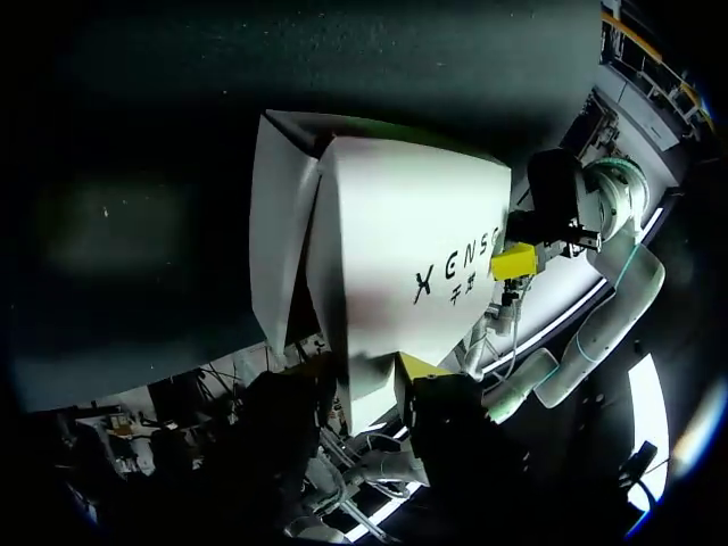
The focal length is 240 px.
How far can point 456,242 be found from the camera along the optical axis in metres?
0.12

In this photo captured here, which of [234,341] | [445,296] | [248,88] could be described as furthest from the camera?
[234,341]

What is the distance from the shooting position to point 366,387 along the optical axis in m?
0.11

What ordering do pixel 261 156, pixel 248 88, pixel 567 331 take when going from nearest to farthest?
1. pixel 248 88
2. pixel 261 156
3. pixel 567 331

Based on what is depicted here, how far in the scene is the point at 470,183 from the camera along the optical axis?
0.12m

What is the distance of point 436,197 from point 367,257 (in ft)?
0.14

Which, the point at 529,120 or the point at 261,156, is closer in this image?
the point at 261,156

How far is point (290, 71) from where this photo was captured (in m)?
0.06

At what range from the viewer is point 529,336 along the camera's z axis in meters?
4.14

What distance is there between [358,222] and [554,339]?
5.37 metres

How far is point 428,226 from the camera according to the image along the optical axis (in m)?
0.10

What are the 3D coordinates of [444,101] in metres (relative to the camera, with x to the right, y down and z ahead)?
(0.050, -0.107, 0.122)

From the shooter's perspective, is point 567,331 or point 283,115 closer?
point 283,115

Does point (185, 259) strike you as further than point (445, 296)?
No

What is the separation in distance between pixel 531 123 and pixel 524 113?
51 millimetres

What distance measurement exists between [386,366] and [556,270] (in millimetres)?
4859

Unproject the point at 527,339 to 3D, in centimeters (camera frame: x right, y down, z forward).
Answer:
(348.5, 156.1, 418.5)

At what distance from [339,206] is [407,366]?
69 mm

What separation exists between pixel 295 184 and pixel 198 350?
0.18 m

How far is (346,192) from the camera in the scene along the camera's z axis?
6.4cm

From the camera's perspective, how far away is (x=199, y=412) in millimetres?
969

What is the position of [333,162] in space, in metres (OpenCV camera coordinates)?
(-0.009, -0.028, 0.059)

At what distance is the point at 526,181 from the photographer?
1.455 feet
